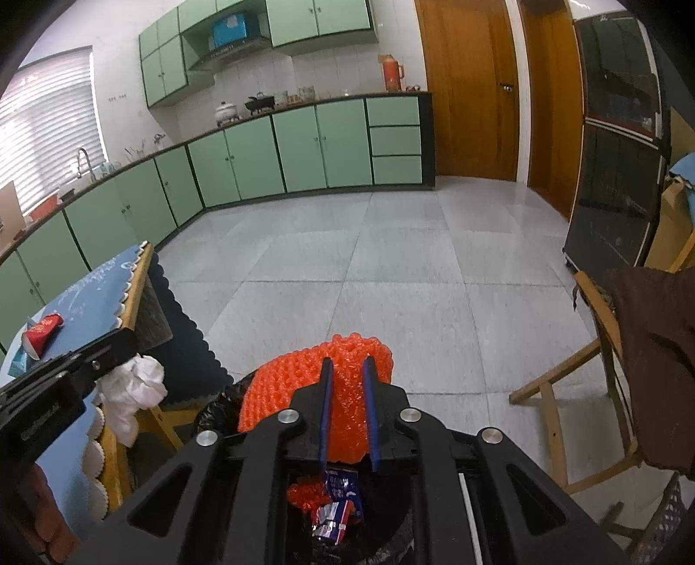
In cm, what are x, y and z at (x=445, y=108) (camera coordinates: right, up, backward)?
(88.3, 170.5, -187.1)

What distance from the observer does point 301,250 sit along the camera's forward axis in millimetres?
1392

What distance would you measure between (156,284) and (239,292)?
25.44 inches

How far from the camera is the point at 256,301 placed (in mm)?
1092

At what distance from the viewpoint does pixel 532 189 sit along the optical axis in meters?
1.919

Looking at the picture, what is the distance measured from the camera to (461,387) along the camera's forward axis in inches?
26.35

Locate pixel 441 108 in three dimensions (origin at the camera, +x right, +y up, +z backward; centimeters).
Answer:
(84.3, 170.6, -188.3)

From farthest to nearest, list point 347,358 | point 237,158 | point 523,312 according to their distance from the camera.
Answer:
point 237,158 > point 523,312 > point 347,358

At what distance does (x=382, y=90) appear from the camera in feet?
6.120

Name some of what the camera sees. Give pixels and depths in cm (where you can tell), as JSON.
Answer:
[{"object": "orange bubble-wrap sheet", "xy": [289, 373], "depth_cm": 12.9}, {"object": "red paper cup", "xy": [42, 334]}, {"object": "brown cloth", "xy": [655, 352]}, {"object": "wooden chair", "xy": [577, 383]}, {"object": "orange scrap", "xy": [306, 493]}]

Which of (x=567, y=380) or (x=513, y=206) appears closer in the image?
(x=567, y=380)

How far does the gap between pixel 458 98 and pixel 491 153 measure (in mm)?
625

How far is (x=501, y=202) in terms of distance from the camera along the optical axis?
1665mm

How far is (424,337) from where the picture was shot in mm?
829

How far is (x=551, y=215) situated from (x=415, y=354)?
165.6 cm

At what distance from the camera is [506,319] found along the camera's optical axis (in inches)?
32.82

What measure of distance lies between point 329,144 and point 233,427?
200.4cm

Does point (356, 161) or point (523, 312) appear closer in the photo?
point (523, 312)
